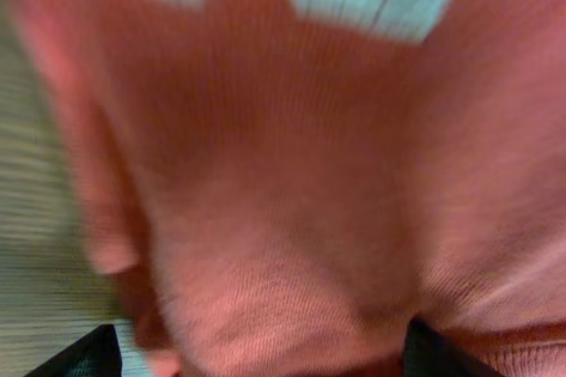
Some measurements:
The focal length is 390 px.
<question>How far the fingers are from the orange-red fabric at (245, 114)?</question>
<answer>56 mm</answer>
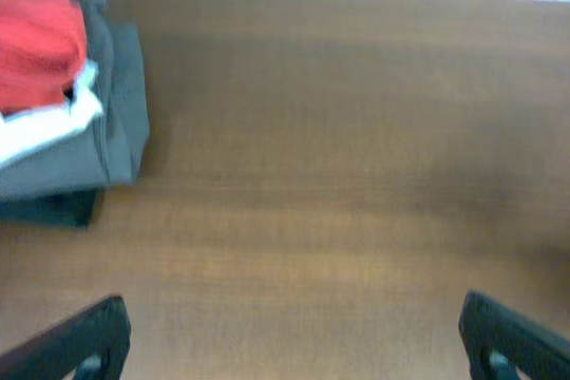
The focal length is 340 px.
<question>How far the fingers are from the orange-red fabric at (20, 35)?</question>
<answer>311 mm</answer>
